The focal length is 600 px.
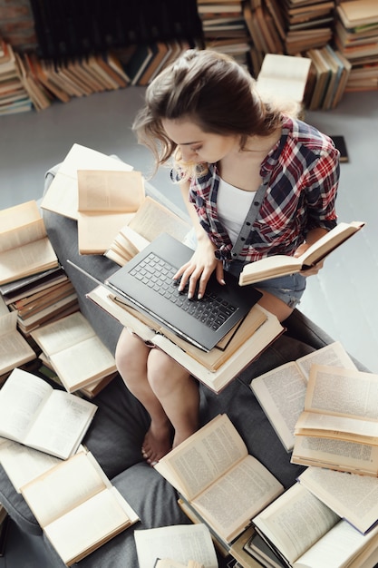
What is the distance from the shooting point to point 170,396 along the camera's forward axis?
1.66m

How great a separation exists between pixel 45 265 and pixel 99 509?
2.56 feet

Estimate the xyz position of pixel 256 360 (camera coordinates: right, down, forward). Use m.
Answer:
(0.19, 0.21, 1.66)

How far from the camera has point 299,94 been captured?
8.55 ft

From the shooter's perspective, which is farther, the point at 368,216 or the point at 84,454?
the point at 368,216

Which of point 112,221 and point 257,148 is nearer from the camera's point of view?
point 257,148

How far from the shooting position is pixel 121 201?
6.51 feet

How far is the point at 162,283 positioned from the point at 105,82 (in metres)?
1.97

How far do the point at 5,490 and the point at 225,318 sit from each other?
804 millimetres

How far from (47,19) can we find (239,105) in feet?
6.94

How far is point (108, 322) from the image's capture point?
6.28 feet

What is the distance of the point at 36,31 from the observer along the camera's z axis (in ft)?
9.92

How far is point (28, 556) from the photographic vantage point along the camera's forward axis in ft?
6.16

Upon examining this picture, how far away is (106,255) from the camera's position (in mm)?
1822

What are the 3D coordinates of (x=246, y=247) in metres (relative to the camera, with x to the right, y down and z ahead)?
(0.16, -0.10, 1.67)

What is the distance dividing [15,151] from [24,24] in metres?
0.67

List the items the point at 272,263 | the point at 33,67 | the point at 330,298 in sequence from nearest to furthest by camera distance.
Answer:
the point at 272,263
the point at 330,298
the point at 33,67

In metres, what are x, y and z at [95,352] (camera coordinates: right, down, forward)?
(-0.30, 0.22, 1.94)

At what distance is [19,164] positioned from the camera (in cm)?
294

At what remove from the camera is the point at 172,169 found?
67.8 inches

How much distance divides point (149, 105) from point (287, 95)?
1421 millimetres

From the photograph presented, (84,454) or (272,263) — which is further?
(84,454)

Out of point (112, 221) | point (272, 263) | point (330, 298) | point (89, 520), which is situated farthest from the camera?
point (330, 298)
